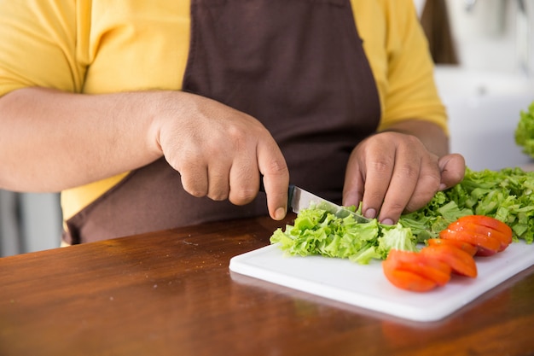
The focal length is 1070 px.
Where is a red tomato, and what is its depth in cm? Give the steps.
Pixel: (480, 233)
Edges: (441, 231), (511, 239)
Apparent span = √((511 - 441)² + (239 - 231)²) = 70 px
Actual span ≈ 6.8 cm
Distance = focal length · actual span / apparent span = 1070 · 6.8 / 70 = 103.9 cm
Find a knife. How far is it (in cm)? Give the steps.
Pixel: (318, 202)
Edges: (287, 194), (368, 220)
Apparent span = √((368 - 287)² + (220 - 194)²) = 85 px
Actual span ≈ 9.0 cm
Distance = focal length · actual span / apparent span = 1070 · 9.0 / 85 = 113.3 cm
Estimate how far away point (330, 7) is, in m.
1.36
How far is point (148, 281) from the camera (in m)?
0.99
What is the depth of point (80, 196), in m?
1.28
